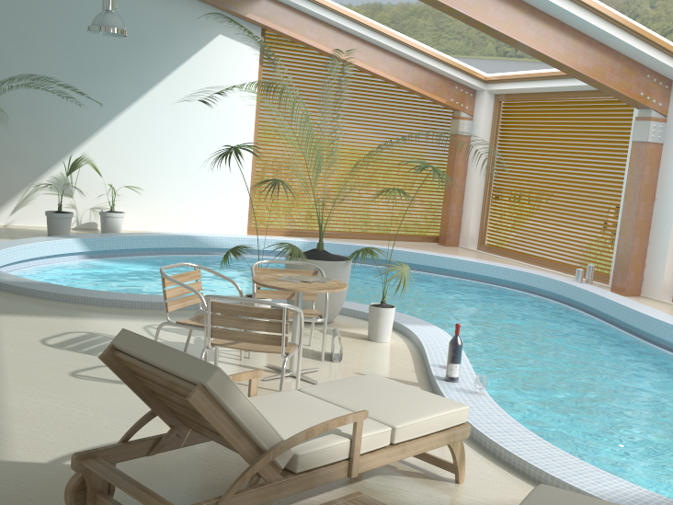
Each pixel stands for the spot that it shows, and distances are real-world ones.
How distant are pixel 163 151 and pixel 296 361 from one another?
343 inches

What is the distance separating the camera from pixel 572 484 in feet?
13.9

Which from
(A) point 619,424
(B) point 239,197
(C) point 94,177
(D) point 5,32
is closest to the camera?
(A) point 619,424

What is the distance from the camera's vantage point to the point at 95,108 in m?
13.5

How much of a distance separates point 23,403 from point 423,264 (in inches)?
380

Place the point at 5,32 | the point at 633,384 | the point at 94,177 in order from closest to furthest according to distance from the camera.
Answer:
the point at 633,384 → the point at 5,32 → the point at 94,177

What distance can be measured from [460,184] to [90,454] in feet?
43.4

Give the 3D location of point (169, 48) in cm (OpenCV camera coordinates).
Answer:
(-278, -340, 1379)

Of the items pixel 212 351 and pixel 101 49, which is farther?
pixel 101 49

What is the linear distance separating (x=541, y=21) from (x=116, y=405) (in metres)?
7.63

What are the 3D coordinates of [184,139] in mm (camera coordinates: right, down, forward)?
(-2607, -1934, 14108)

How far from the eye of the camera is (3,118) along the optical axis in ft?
42.5

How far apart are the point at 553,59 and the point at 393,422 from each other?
307 inches

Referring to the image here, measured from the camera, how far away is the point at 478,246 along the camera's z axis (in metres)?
16.0

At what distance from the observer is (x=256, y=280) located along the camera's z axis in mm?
5907

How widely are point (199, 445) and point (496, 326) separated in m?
6.07

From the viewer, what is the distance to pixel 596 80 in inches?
426

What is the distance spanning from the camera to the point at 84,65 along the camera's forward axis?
13303 millimetres

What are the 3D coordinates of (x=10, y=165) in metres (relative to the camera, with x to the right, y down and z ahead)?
(-5.17, -1.38, 13.08)

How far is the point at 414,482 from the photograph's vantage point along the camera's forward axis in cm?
429

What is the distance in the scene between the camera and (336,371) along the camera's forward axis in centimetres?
633

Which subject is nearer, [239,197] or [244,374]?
[244,374]
